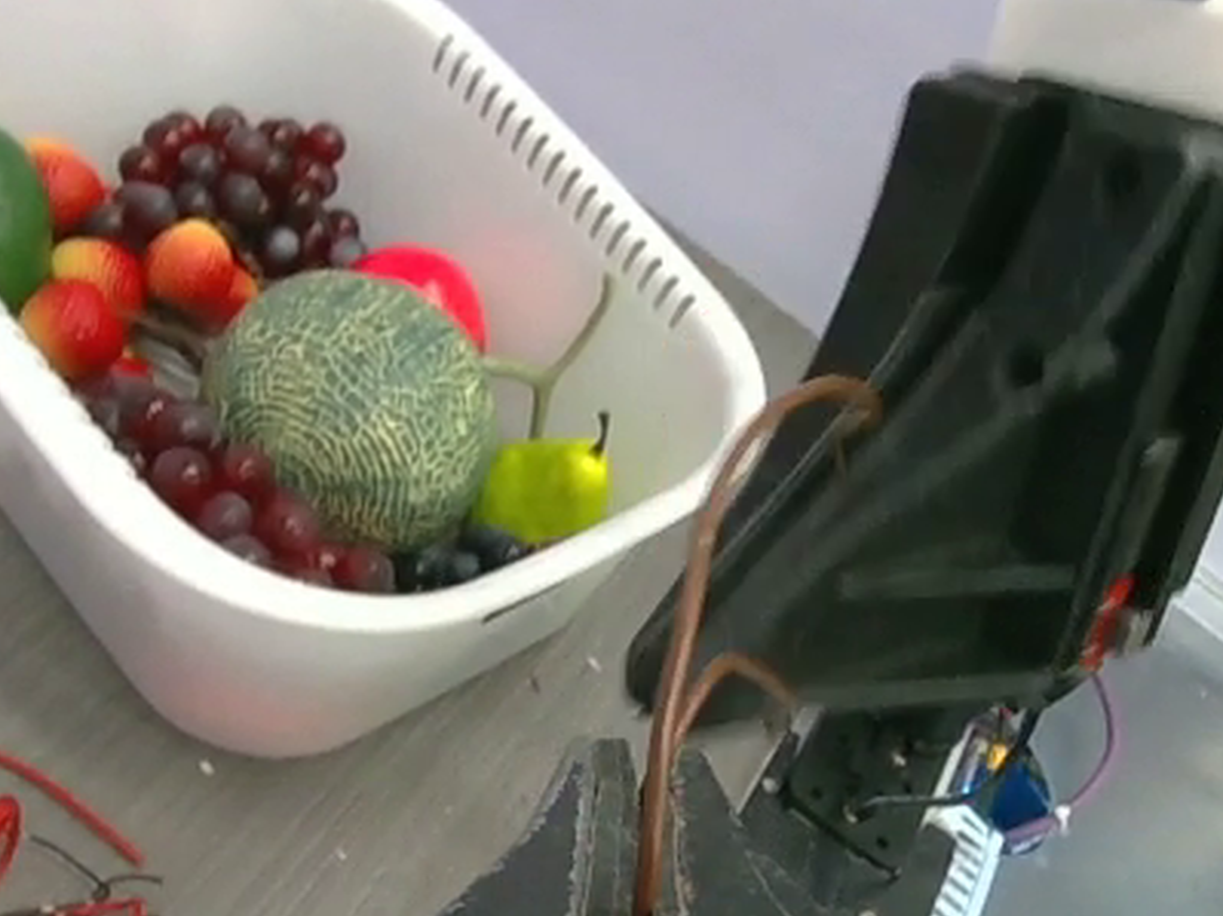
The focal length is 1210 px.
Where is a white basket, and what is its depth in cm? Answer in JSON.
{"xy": [65, 35], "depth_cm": 49.8}
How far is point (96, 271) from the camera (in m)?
0.489
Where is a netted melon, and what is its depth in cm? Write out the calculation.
Location: (338, 372)
Edge pixels: (252, 300), (472, 494)
Size in pixels = sqrt((472 - 252)**2 + (494 - 300)**2) = 293 px
Physical size ~ 11.2 cm
Depth = focal length * physical size / size in pixels = 1210 * 11.2 / 293 = 46.3 cm
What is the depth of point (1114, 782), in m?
0.690
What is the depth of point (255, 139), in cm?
54.9
